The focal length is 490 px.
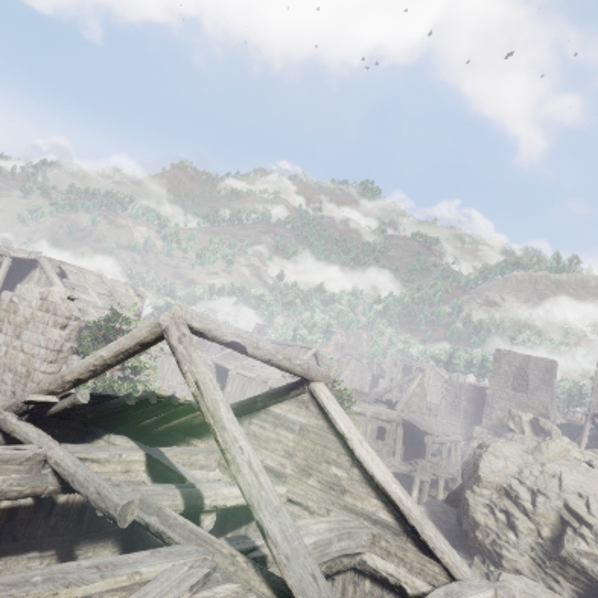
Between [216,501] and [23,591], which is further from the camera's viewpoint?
[216,501]

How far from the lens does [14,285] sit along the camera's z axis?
30707 mm

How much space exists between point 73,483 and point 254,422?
16.9 feet

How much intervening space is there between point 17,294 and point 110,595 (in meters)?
10.5

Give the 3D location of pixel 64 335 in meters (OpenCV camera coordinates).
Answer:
(-6.30, 0.97, 12.64)

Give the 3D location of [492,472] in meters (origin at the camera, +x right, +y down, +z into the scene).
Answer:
(7.04, 6.36, 19.48)

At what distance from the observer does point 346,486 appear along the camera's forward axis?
36.6 ft

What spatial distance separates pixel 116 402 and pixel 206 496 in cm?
299

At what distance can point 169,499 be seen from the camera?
874cm

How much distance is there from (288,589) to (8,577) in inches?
132

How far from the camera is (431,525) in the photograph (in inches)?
395

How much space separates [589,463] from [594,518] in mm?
2794

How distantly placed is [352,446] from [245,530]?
350 cm

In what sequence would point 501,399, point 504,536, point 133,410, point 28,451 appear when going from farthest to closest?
point 501,399
point 504,536
point 133,410
point 28,451

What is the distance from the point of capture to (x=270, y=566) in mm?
7681

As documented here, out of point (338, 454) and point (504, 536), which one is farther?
point (504, 536)

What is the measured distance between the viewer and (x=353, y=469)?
11.2 meters

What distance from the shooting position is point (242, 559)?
7054 mm

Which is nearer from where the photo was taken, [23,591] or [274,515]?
[23,591]

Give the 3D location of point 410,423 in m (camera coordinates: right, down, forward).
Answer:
(7.27, 8.29, 34.57)

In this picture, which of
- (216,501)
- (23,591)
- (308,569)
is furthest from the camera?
(216,501)

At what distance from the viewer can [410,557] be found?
9955 mm

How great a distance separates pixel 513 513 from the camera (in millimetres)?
18330
